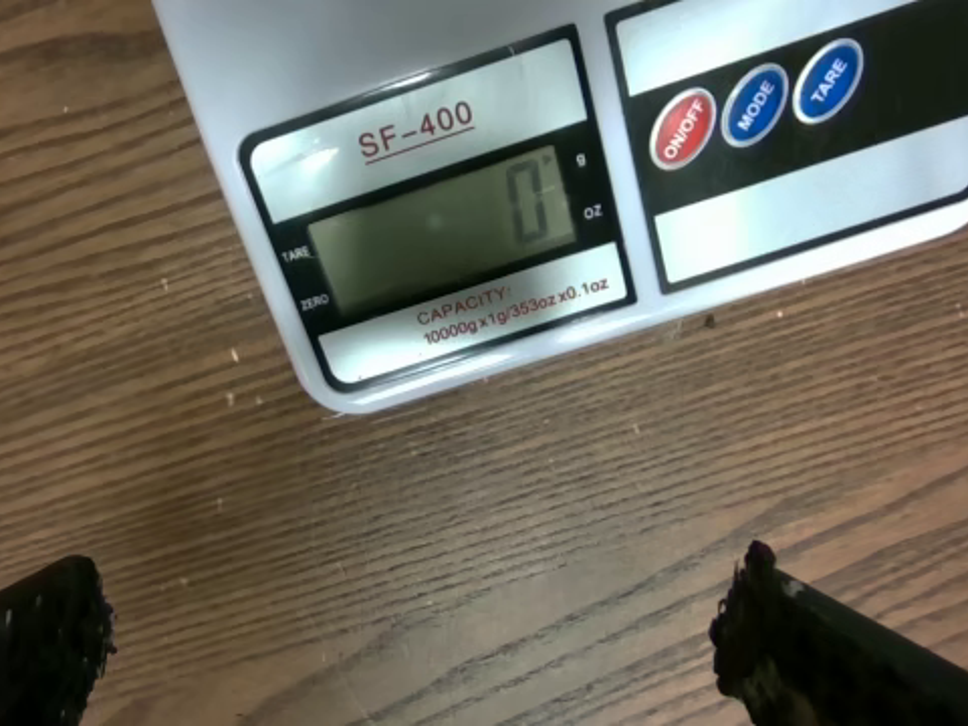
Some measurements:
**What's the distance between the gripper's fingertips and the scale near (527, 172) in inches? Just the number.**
3.2

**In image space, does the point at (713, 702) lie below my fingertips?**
yes

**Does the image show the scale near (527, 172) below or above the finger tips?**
above

